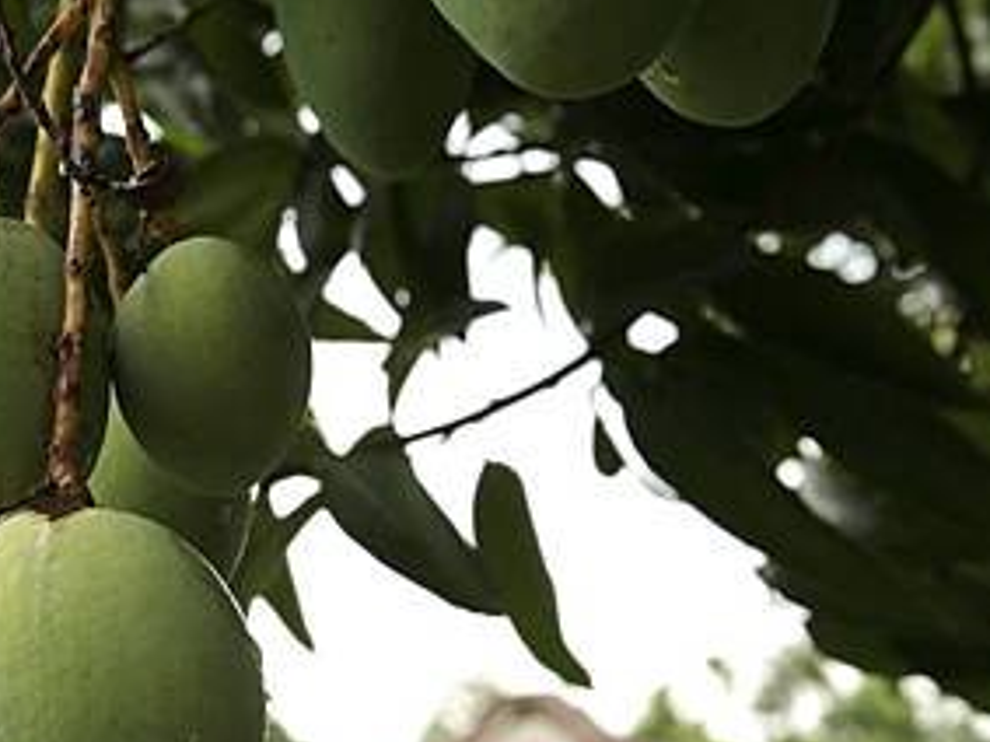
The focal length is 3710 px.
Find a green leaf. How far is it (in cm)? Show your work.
Pixel: (519, 568)
Edge pixels: (484, 470), (571, 684)
Apparent span = √((571 - 484)² + (684 - 470)²) = 231 px
True span ≈ 9.1 cm
Distance = focal length · true span / apparent span = 3710 · 9.1 / 231 = 146.2 cm
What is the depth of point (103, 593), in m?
0.870
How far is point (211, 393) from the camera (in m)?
0.935
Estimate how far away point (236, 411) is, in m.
0.938
